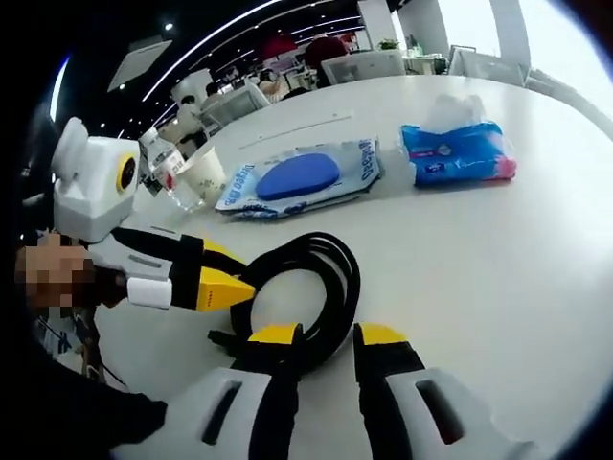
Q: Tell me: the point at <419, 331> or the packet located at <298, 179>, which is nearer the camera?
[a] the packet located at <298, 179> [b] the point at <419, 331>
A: [b] the point at <419, 331>
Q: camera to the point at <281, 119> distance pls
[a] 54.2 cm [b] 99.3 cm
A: [a] 54.2 cm
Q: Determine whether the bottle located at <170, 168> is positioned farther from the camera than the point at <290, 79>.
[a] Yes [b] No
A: [b] No
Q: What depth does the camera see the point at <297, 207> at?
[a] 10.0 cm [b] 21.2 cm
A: [b] 21.2 cm
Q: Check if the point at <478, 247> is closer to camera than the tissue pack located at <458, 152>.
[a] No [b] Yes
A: [b] Yes
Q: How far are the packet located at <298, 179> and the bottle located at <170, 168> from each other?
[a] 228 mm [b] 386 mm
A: [a] 228 mm
